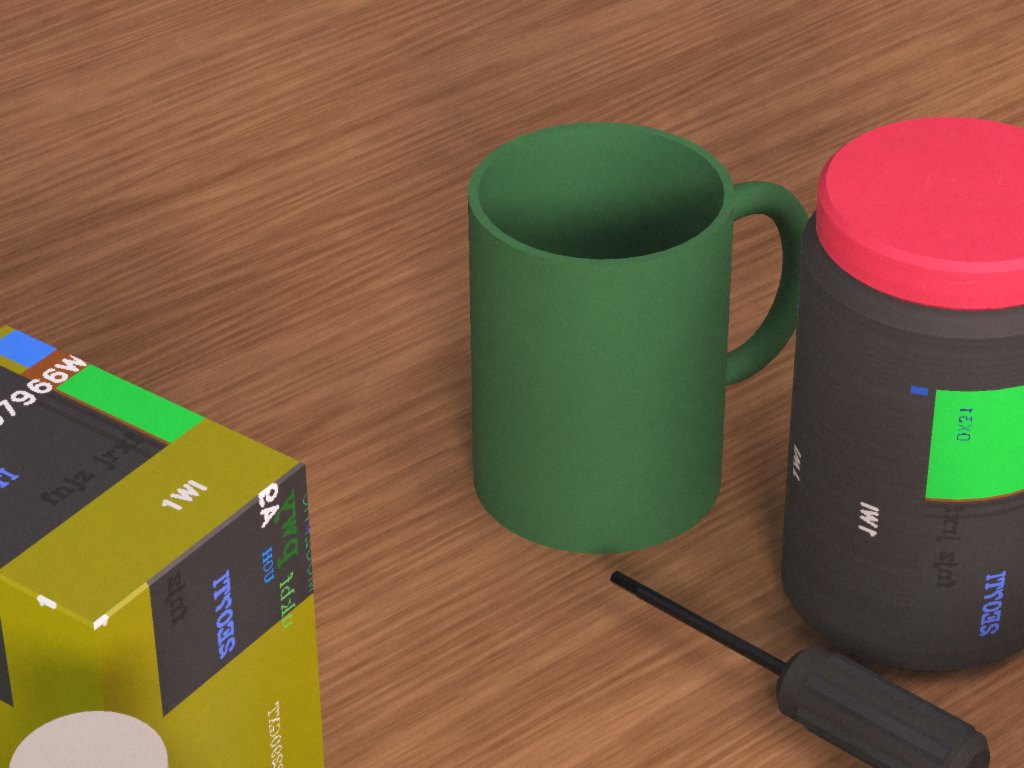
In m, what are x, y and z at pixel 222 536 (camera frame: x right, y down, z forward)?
(-0.062, 0.033, 0.605)

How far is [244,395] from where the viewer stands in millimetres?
914

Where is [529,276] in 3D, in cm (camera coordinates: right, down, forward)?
(0.5, -3.0, 79.7)

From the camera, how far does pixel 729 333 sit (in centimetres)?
94.0

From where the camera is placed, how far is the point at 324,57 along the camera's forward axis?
42.92 inches

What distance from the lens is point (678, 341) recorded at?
811 millimetres

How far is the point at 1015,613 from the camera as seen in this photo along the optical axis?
791 mm

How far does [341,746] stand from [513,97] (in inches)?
13.94

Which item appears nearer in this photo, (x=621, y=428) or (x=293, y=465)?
(x=293, y=465)

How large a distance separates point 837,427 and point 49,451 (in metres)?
0.236

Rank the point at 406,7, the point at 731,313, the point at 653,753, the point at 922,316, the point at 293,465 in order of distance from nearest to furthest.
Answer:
the point at 293,465
the point at 922,316
the point at 653,753
the point at 731,313
the point at 406,7

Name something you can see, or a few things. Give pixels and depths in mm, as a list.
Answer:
- mug (610,336): 801 mm

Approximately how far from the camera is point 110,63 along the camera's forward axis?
3.568 feet

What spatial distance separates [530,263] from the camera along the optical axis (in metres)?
0.794

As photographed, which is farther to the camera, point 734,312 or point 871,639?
point 734,312

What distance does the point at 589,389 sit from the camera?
2.666ft

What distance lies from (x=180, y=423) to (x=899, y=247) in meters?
0.202

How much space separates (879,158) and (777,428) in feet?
0.511
